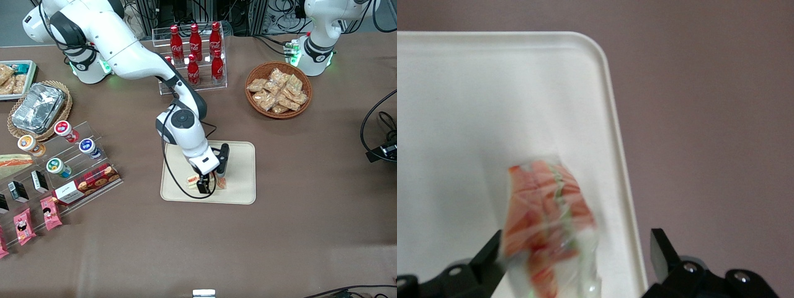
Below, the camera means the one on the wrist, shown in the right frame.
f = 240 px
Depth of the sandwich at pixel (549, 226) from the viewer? 13.6 cm
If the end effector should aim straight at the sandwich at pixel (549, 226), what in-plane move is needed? 1.8 cm to the left, then 1.1 cm up
